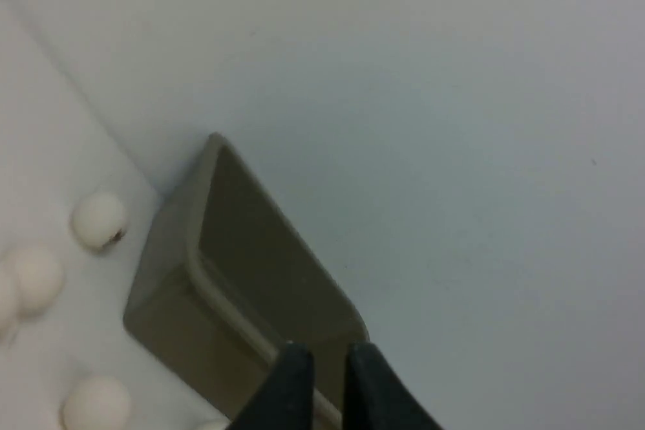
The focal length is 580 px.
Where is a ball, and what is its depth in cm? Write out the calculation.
Position in the image: (97, 403)
Edges: (67, 397), (125, 426)
Span in pixels = √((125 − 67)² + (426 − 397)²) = 65 px
Physical span ≈ 3.9 cm
Depth = focal length × physical span / span in pixels = 580 × 3.9 / 65 = 34.8 cm
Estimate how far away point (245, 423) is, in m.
0.09
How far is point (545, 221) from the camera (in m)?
0.62
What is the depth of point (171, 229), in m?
0.48
